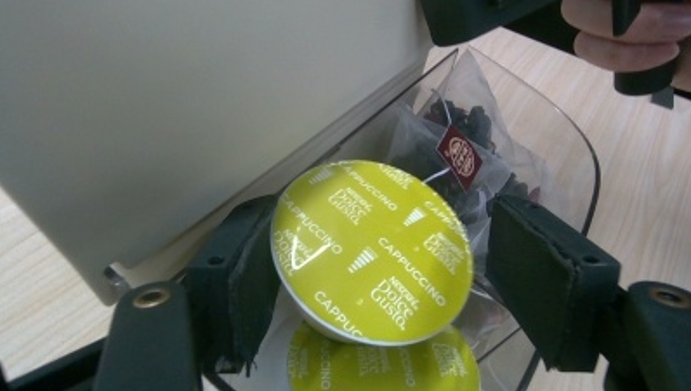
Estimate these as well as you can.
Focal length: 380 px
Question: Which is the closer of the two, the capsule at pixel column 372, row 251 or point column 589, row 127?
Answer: The capsule at pixel column 372, row 251.

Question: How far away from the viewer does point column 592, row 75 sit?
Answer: Approximately 0.401 m.

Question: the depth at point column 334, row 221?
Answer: Approximately 0.084 m.

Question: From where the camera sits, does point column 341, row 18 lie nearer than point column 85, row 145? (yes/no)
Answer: No.

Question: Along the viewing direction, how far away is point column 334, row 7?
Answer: Approximately 0.095 m.

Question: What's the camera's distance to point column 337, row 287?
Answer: Approximately 0.076 m.

